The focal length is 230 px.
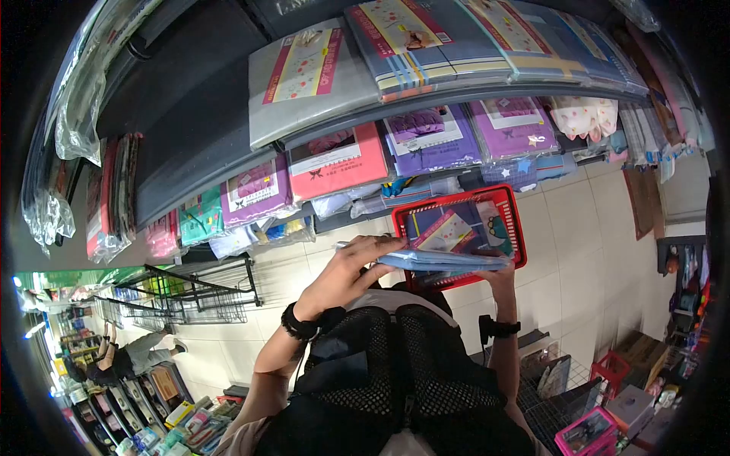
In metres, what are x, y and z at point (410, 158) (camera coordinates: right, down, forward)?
(0.113, -0.194, 0.619)

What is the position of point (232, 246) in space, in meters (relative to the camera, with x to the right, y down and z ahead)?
(-0.740, 0.095, 1.112)

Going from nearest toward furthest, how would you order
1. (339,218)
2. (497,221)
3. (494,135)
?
(494,135) < (497,221) < (339,218)

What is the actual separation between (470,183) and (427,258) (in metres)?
1.271

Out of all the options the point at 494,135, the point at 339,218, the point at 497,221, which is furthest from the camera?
the point at 339,218

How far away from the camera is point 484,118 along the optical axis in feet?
1.861

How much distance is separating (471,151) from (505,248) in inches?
15.63

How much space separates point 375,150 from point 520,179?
0.687 m

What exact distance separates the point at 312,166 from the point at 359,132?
0.166 m

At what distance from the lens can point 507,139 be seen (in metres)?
0.567

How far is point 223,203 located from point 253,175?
0.157 meters

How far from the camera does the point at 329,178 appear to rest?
0.628 meters

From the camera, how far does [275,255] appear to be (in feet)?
5.294

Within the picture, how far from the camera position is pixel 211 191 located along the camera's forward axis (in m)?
0.715

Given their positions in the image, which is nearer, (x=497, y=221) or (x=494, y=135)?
(x=494, y=135)

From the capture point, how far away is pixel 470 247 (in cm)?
77.8

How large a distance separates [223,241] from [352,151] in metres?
0.958

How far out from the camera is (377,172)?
620 mm

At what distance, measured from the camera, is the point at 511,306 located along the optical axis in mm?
429

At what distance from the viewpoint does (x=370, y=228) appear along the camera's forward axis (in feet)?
4.908

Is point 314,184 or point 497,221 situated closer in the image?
point 314,184

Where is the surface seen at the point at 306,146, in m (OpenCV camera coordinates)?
(-0.186, -0.244, 0.644)
